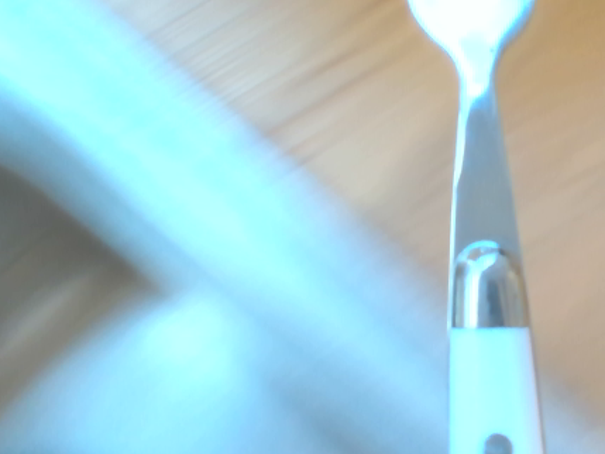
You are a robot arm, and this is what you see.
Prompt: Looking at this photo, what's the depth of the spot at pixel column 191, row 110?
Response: ~30.5 centimetres

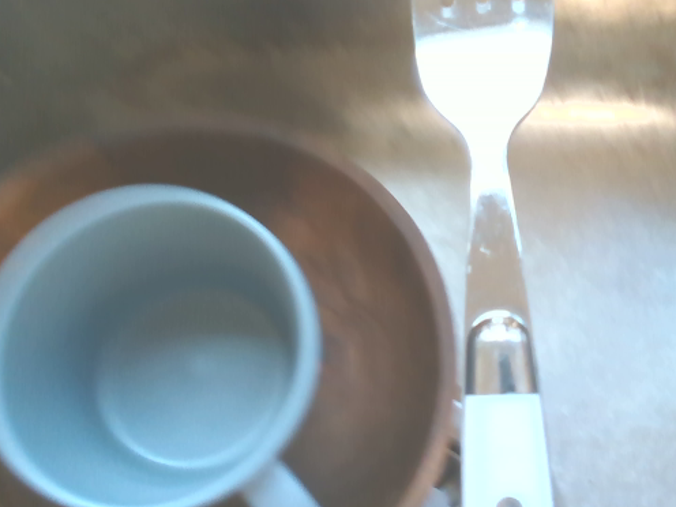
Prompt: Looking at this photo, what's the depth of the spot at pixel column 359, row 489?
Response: ~29.2 centimetres

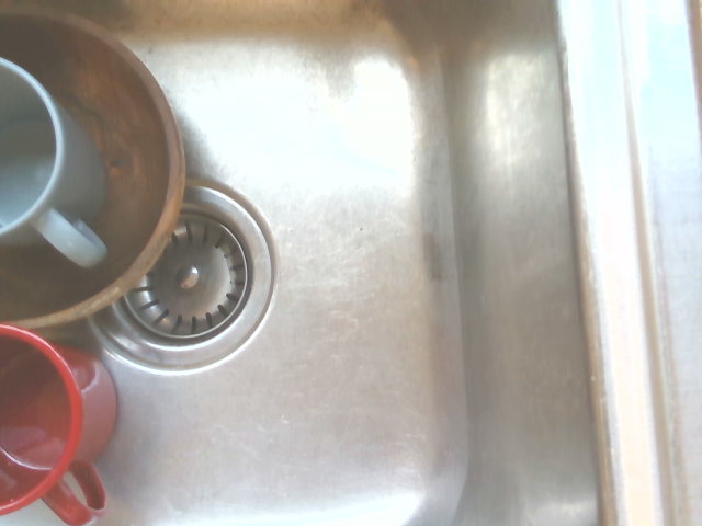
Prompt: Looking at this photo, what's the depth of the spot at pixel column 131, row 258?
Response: ~39.1 centimetres

